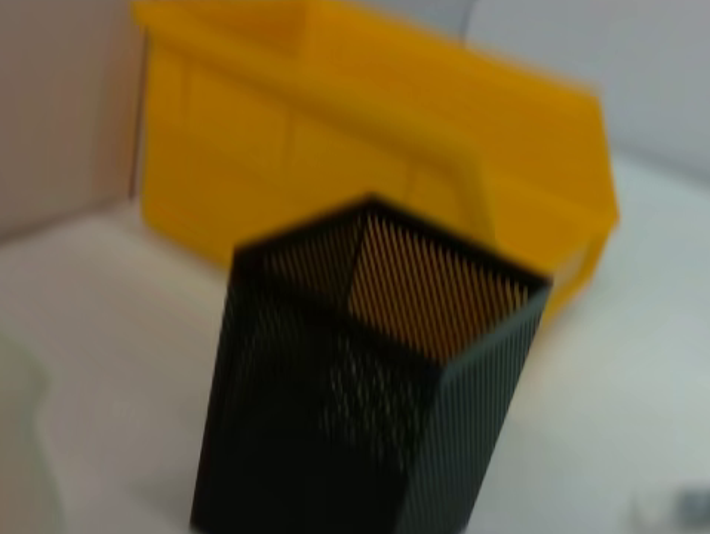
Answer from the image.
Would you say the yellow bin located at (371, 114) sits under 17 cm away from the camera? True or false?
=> False
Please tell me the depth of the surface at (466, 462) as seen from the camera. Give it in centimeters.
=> 29.0 cm
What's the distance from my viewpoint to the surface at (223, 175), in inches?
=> 16.7 in
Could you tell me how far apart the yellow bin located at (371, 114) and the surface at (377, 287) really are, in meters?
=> 0.087 m
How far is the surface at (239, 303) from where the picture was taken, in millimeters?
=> 267 mm
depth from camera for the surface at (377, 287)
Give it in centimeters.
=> 32.3 cm
